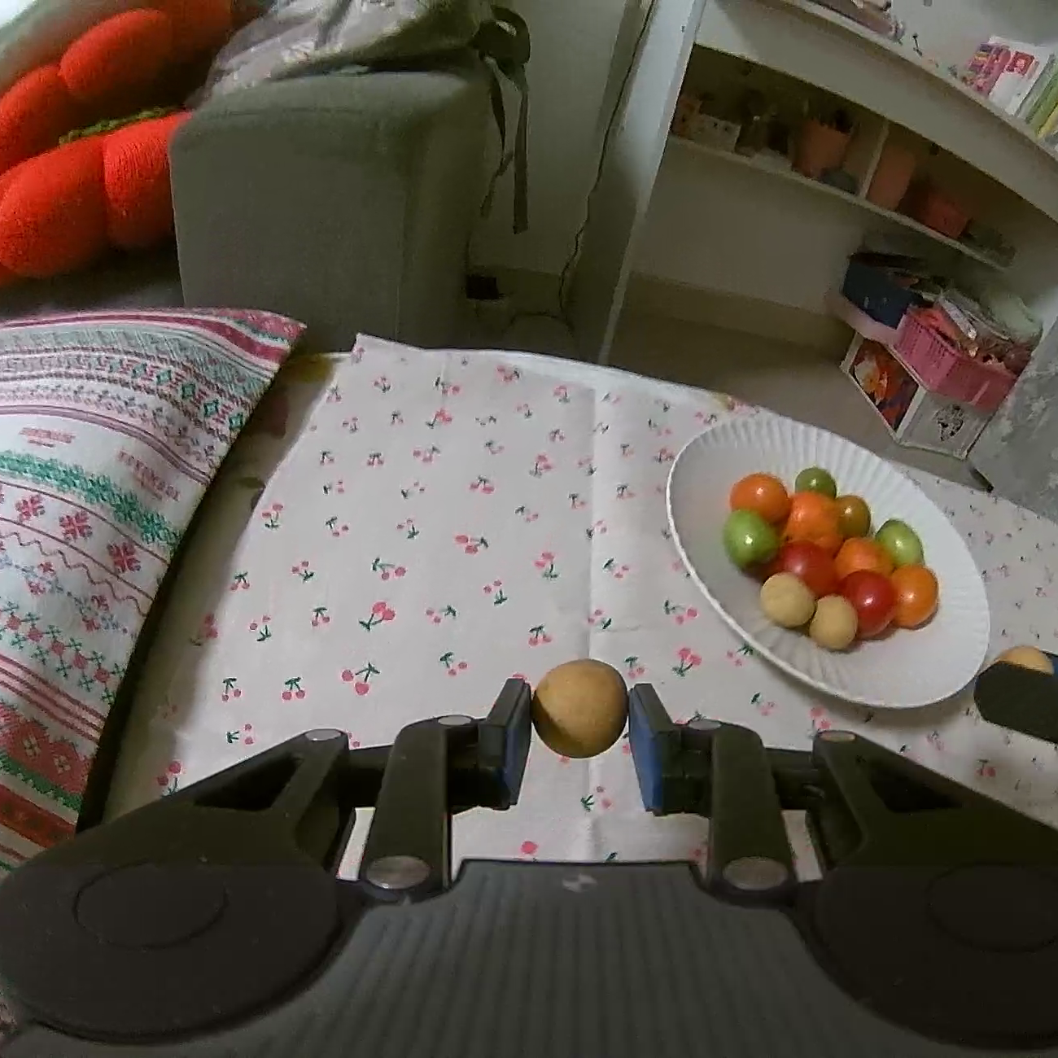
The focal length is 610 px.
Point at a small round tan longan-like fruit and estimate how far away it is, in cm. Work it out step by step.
Location: (580, 709)
Endpoints: (579, 659), (579, 758)
Size in the image = 758 - 659 = 99 px
Real size ≈ 2.4 cm
Distance from the camera = focal length · real size / size in the image = 610 · 2.4 / 99 = 14.8 cm
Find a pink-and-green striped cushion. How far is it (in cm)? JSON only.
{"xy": [67, 522], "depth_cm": 19.1}
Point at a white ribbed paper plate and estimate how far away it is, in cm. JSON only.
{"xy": [906, 676], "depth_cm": 26.7}
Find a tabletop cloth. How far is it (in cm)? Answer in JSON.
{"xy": [434, 522], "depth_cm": 31.4}
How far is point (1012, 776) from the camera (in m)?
0.27
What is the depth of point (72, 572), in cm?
18.3
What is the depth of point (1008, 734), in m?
0.29
